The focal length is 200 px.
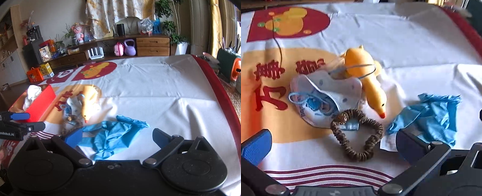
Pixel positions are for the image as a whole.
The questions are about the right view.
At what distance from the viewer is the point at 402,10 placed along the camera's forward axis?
0.66 meters

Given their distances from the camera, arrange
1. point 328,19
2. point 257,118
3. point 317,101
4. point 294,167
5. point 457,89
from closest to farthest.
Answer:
1. point 294,167
2. point 257,118
3. point 317,101
4. point 457,89
5. point 328,19

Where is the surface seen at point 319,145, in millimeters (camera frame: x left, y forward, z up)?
(50, 235, -58)

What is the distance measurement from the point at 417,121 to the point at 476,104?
17.5cm

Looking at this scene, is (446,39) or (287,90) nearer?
(287,90)

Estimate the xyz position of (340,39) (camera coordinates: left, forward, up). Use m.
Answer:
(0.045, 0.435, 0.133)

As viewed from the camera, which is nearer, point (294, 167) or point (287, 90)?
point (294, 167)

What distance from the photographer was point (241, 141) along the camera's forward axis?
21.1cm

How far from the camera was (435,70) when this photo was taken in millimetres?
404

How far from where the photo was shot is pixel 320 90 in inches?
10.69

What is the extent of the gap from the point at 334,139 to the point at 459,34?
522 mm

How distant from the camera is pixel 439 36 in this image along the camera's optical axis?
55.2 centimetres

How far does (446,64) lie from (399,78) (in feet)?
0.51

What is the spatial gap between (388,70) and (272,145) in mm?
239

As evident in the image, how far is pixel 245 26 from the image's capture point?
0.41 metres

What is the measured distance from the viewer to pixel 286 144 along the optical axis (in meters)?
0.22

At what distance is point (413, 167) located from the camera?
0.267 ft

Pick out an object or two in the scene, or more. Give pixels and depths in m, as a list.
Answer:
- yellow rubber duck (367, 79): 0.278 m
- brown scrunchie (357, 135): 0.255 m
